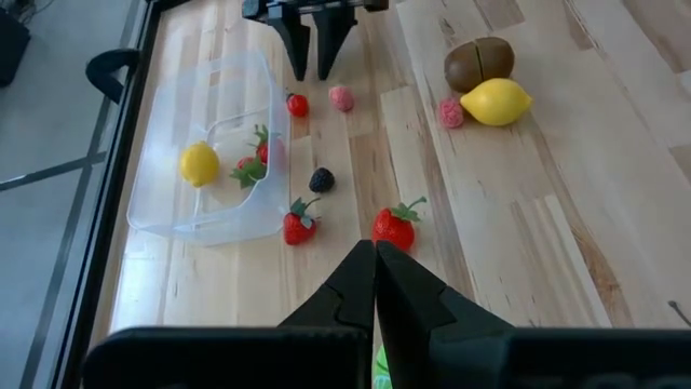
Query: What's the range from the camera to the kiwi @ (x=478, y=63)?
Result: roughly 32.8 centimetres
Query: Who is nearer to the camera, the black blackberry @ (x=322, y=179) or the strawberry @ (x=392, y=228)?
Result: the strawberry
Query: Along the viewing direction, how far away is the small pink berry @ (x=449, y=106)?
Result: roughly 34.2 centimetres
